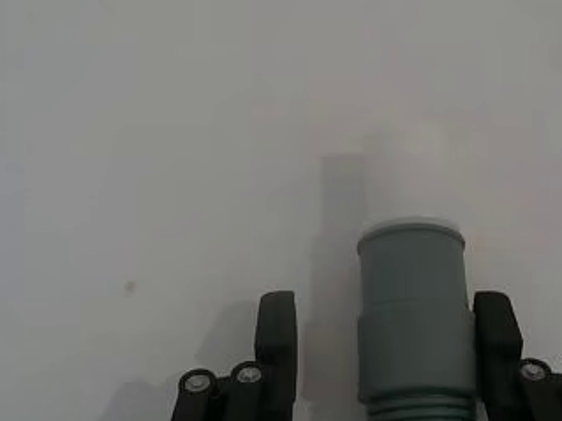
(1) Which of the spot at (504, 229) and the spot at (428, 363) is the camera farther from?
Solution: the spot at (504, 229)
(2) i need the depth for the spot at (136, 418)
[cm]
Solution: approximately 16.2 centimeters
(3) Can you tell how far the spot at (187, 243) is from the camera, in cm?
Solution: approximately 17.8 centimeters
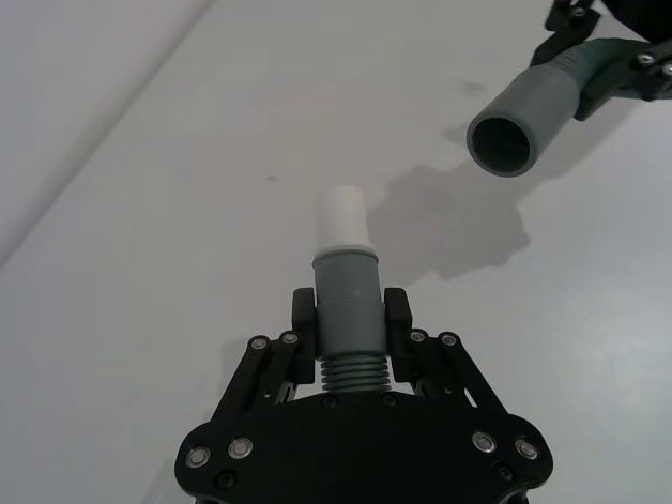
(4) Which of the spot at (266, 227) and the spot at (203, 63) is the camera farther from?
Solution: the spot at (203, 63)
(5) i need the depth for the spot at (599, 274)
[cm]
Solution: approximately 26.6 centimeters
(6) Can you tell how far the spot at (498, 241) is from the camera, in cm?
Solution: approximately 28.0 centimeters
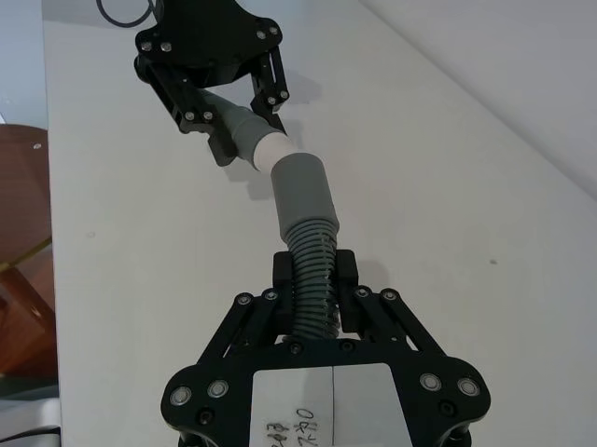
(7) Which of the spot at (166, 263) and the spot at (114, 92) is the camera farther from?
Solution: the spot at (114, 92)
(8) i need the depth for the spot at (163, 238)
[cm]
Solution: approximately 29.0 centimeters
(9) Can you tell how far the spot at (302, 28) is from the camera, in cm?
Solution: approximately 49.4 centimeters
